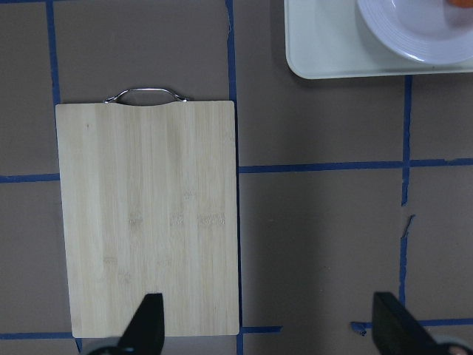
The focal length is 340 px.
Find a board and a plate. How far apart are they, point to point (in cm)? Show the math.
Board: pixel (148, 171), depth ≈ 46.3 cm
Plate: pixel (427, 31), depth ≈ 45.5 cm
Gap in the image plane ≈ 41.7 cm
Depth gap = 46.3 - 45.5 = 0.8 cm
Distance = √(gap in the image plane² + depth gap²) = √(41.7² + 0.8²) = 41.7 cm
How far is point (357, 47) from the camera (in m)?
0.456
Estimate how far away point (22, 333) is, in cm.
50.3
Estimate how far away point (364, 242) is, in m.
0.491
